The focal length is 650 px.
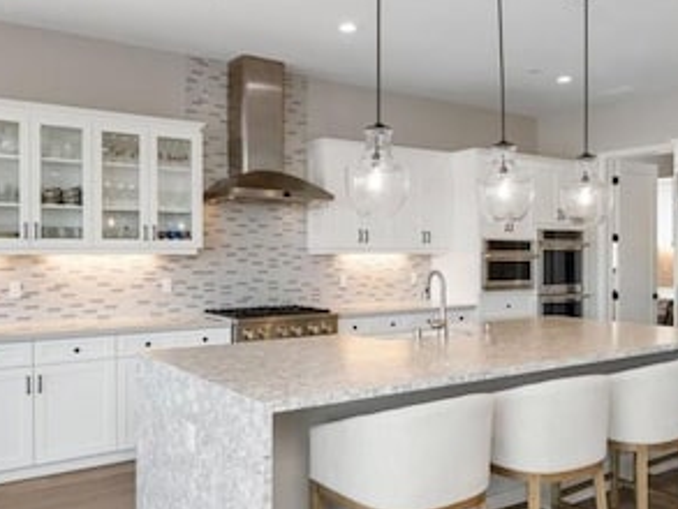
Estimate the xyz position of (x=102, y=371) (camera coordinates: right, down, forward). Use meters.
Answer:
(-1.48, 0.74, 4.10)

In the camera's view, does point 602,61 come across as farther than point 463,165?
No

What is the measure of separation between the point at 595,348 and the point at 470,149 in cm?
365

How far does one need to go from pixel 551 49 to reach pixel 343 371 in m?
3.44

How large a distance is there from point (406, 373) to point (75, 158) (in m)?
2.93

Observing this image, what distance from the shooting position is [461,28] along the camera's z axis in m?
4.41

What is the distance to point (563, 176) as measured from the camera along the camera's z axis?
645cm

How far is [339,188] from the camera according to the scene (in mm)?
5455

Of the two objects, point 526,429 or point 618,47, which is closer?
point 526,429

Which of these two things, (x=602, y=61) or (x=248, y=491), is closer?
(x=248, y=491)

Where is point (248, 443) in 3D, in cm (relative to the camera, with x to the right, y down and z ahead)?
(-29, 61, 209)

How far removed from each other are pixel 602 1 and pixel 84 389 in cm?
392

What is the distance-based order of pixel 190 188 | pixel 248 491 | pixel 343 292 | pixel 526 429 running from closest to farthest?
pixel 248 491 → pixel 526 429 → pixel 190 188 → pixel 343 292

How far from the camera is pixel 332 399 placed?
2.09 m

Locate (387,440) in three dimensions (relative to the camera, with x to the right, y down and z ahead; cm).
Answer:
(16, 60, 209)

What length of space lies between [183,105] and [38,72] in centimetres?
102

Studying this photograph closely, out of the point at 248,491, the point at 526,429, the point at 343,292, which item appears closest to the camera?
the point at 248,491

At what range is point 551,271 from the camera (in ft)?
20.6

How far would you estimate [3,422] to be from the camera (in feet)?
12.4

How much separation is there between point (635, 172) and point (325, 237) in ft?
11.2

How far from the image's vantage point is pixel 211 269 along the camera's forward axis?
5083 millimetres

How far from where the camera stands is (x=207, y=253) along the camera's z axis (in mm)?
5070

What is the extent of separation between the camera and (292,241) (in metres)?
5.48
